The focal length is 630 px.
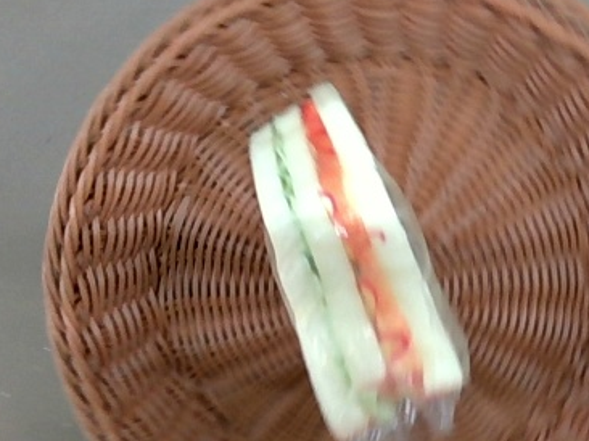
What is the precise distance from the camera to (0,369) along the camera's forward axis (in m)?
0.346

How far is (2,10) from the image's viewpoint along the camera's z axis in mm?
324

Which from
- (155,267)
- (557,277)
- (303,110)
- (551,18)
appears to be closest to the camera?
(551,18)

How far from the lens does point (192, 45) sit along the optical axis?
262 mm

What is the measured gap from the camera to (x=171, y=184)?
0.310 metres

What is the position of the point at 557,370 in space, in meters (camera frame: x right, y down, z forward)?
(0.134, 0.077, 0.303)

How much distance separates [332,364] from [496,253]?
12.9 centimetres

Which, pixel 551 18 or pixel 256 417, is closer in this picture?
pixel 551 18

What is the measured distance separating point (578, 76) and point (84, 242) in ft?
0.733

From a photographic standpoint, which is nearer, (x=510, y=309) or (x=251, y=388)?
(x=510, y=309)

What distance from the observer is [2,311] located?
1.123ft

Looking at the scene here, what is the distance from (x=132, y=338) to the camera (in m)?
0.307

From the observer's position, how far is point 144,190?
0.299 metres

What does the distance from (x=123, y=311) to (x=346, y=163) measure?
0.441 feet

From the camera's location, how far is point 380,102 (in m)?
0.297

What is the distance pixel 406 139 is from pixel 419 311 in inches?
4.58

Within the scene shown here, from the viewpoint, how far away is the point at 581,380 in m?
0.297

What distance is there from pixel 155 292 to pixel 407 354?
6.51 inches

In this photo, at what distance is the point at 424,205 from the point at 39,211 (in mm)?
196

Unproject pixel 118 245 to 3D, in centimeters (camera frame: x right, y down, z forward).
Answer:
(-8.1, 1.2, 29.8)

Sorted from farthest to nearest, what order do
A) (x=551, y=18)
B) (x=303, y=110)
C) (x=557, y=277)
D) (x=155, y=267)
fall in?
(x=155, y=267)
(x=557, y=277)
(x=303, y=110)
(x=551, y=18)

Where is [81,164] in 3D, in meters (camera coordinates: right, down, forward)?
(-0.089, -0.023, 0.273)
